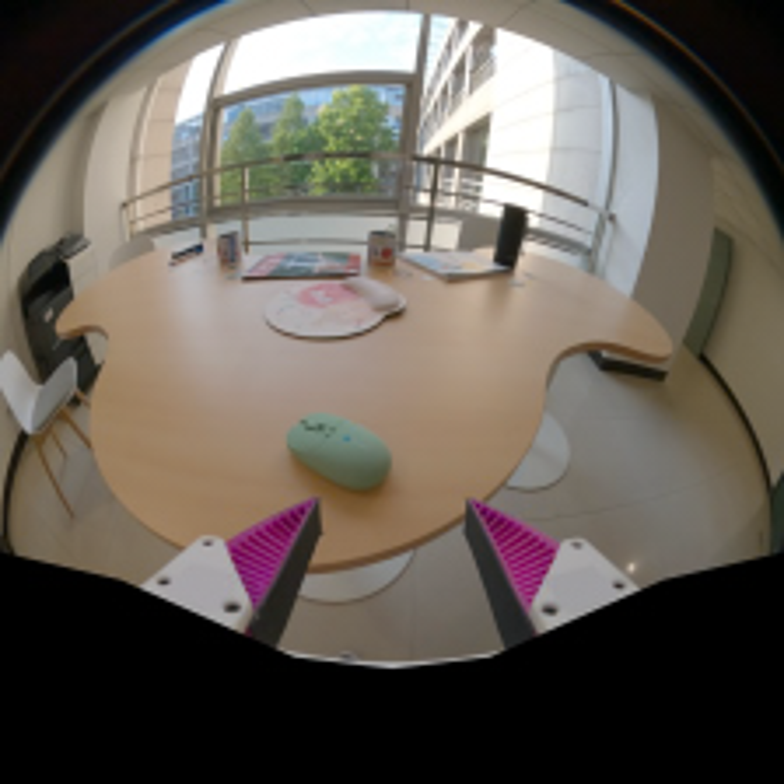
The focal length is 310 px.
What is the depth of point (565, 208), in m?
1.734
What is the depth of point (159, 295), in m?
0.561
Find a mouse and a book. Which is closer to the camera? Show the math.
Mouse: pixel (344, 453), depth ~ 24.7 cm
Book: pixel (278, 264), depth ~ 69.3 cm
Compare the depths: 24.7 < 69.3
Closer: mouse
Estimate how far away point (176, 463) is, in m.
0.245
